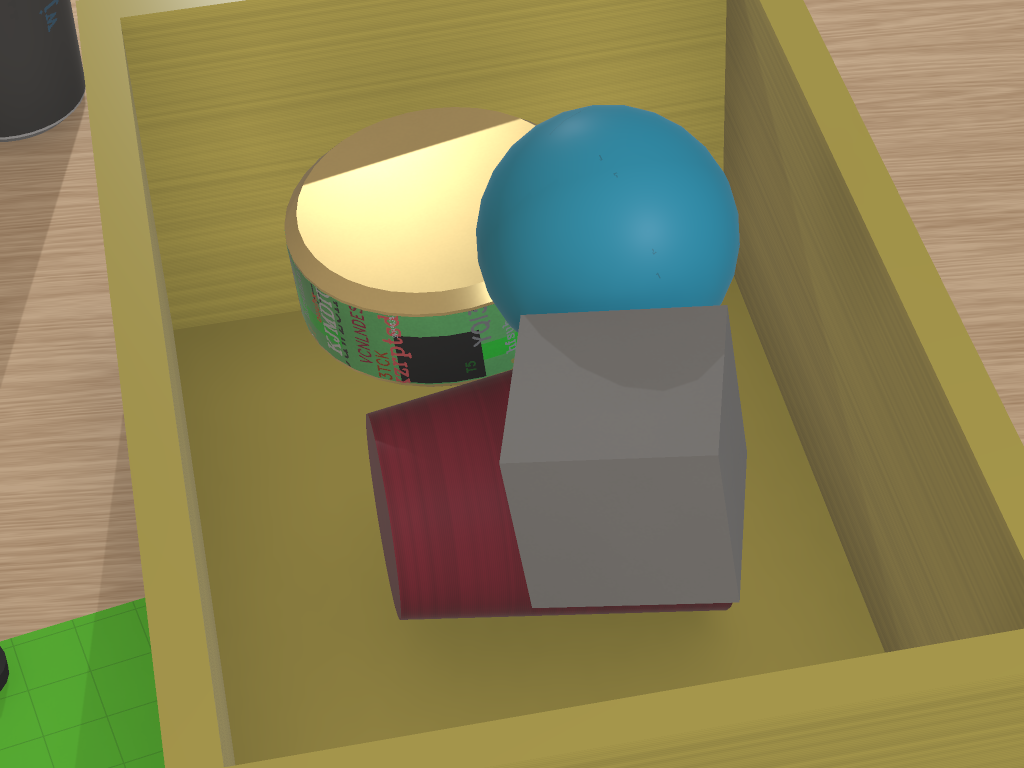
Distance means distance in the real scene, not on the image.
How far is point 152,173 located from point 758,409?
193 millimetres

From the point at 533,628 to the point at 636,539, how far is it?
0.112m

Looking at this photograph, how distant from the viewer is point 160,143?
0.758 metres

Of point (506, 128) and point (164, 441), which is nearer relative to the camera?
point (164, 441)

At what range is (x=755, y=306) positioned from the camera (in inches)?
31.08

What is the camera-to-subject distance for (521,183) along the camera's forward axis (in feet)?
2.072

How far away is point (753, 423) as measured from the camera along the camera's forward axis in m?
0.764

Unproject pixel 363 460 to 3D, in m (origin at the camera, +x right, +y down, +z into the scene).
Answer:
(-0.044, 0.023, 0.759)

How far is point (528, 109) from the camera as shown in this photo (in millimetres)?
775

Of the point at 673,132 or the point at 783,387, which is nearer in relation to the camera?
the point at 673,132

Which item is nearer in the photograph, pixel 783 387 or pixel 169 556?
pixel 169 556

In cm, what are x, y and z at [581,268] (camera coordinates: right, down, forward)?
(1.7, -2.8, 62.3)

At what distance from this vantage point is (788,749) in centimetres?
53.7

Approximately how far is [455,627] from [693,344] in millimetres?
140

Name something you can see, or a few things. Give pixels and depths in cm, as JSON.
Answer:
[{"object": "can", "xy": [403, 248], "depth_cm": 68.9}]

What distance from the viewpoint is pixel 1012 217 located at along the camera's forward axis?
2.748ft

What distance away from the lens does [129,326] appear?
62.8 centimetres

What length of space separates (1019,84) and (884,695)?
16.10 inches
